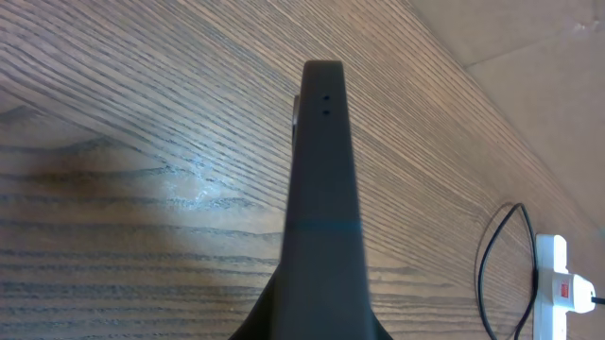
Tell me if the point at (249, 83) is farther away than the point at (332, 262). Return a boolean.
true
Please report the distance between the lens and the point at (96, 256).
about 14.7 centimetres
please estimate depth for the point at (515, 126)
about 45.7 centimetres
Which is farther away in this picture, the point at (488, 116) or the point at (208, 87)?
the point at (488, 116)
